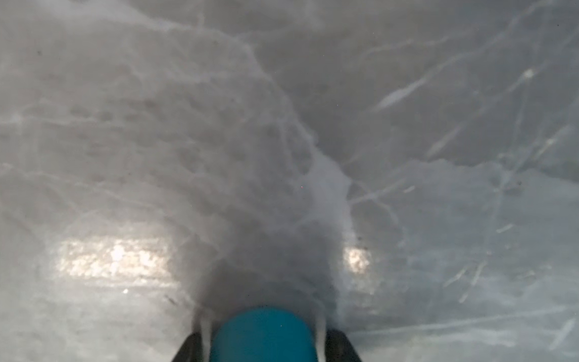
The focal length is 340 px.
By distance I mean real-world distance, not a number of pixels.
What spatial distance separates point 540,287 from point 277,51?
0.306 feet

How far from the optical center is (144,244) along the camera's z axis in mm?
85

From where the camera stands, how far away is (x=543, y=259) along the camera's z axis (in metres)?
0.097

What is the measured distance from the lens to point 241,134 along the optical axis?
7.7cm

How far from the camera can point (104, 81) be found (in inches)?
2.73

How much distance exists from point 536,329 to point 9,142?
0.146 m

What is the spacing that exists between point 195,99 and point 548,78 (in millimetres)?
78

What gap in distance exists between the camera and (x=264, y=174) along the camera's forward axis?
0.265 ft

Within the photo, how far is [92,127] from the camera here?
73mm

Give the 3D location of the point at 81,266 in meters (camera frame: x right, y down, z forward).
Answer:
(-0.054, 0.020, 0.086)

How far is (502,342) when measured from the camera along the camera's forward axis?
107 mm

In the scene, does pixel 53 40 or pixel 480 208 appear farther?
pixel 480 208

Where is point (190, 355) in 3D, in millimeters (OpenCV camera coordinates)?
(-24, 39, 83)

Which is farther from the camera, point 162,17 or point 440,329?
point 440,329

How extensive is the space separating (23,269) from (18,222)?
0.51 inches

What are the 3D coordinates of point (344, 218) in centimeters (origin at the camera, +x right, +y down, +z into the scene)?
(1.3, 0.8, 8.7)

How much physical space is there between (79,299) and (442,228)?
3.81 inches

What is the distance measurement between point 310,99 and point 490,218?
0.180 ft

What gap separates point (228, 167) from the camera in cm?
7.9

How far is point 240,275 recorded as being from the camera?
3.58 inches
